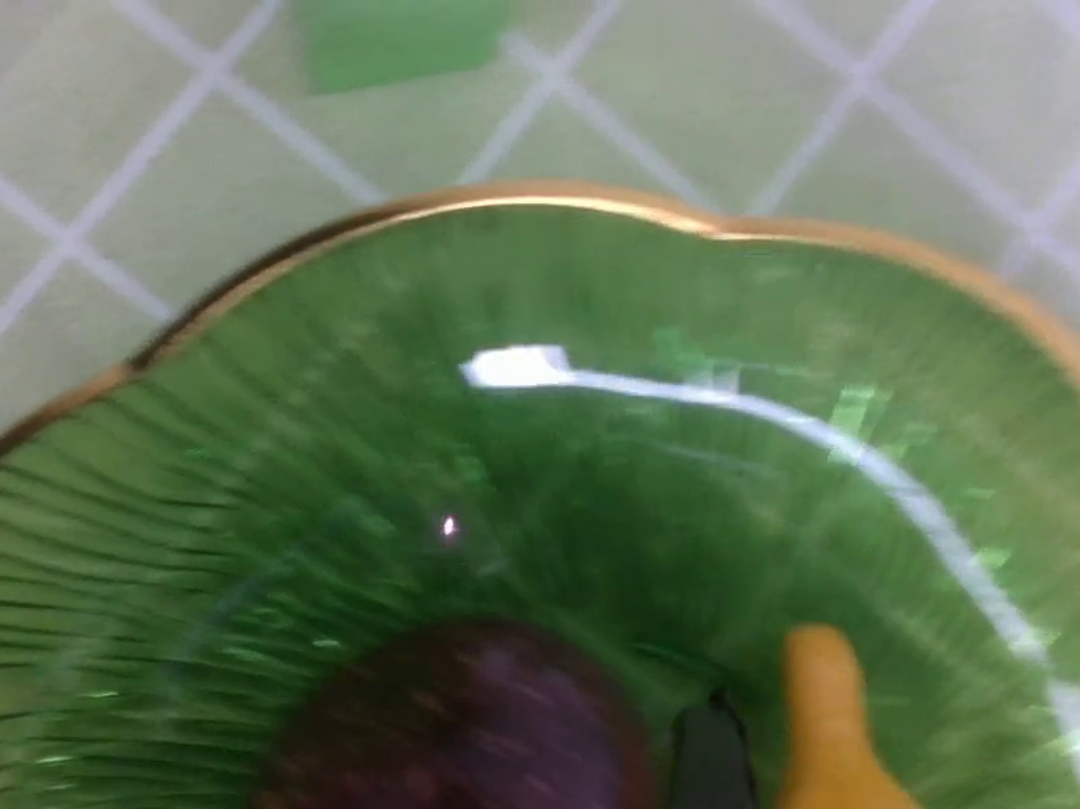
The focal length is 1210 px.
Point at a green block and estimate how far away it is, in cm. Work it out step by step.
Position in the image: (382, 42)
Endpoints: (305, 46), (495, 46)
Size in pixels = 495 - 305 = 190 px
Actual size ~ 3.5 cm
Depth = focal length * actual size / size in pixels = 1210 * 3.5 / 190 = 22.3 cm
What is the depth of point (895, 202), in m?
0.24
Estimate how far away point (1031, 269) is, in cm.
25.1
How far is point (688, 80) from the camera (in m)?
0.24
